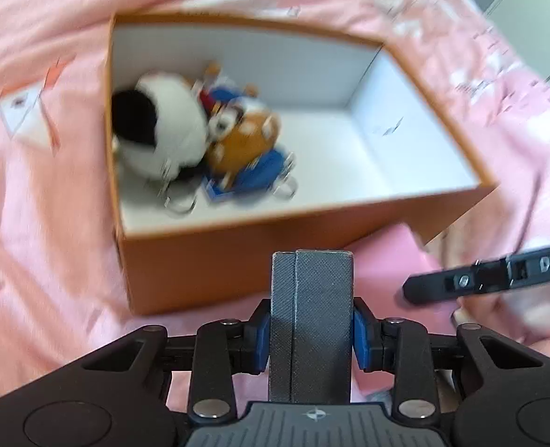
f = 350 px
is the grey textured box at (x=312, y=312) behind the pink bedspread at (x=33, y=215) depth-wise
no
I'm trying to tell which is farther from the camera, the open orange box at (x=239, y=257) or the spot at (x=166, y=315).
the spot at (x=166, y=315)
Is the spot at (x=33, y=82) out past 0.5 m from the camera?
no
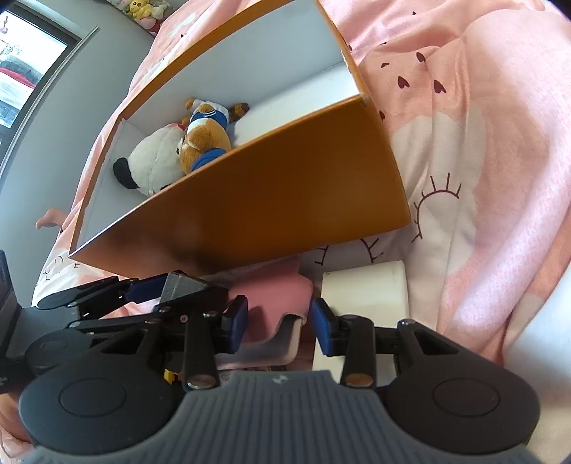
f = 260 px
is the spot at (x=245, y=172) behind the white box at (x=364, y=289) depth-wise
no
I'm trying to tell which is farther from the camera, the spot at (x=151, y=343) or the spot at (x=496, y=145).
the spot at (x=496, y=145)
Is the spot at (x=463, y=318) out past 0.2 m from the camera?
no
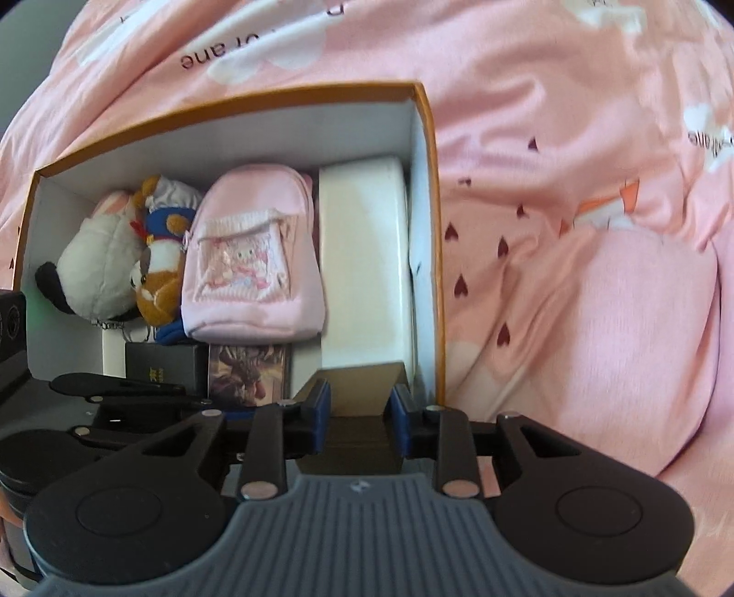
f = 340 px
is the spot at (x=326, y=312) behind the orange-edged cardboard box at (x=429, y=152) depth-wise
yes
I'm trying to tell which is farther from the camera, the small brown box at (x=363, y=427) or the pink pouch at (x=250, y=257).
the pink pouch
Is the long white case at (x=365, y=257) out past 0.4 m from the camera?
no
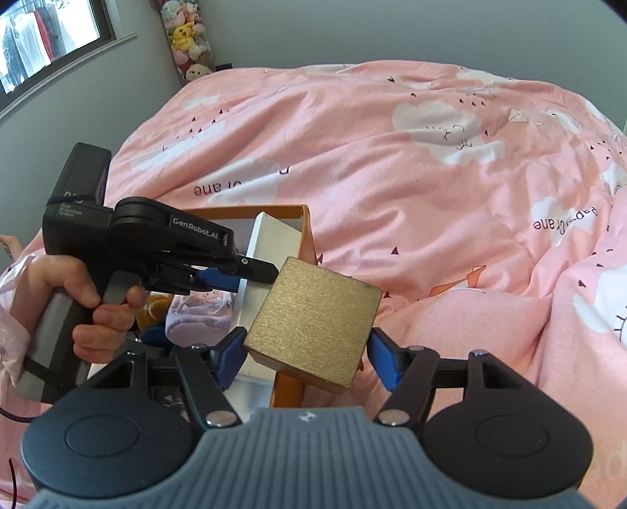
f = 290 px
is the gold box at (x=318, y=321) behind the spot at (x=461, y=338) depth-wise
no
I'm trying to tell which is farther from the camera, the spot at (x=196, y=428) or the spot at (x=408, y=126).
the spot at (x=408, y=126)
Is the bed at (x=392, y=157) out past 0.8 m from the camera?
no
